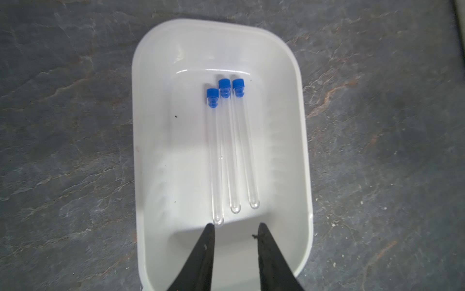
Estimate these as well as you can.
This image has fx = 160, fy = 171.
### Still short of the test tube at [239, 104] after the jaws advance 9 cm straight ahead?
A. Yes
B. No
A. Yes

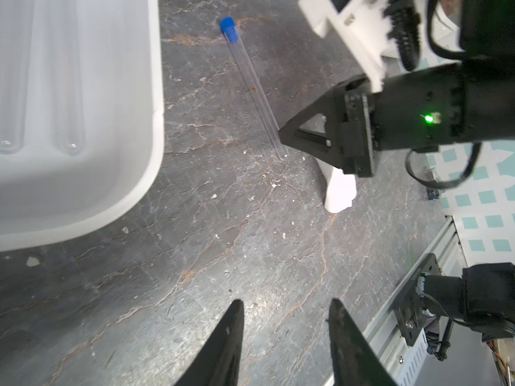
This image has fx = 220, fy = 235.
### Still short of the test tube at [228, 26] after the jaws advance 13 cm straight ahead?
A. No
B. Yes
B. Yes

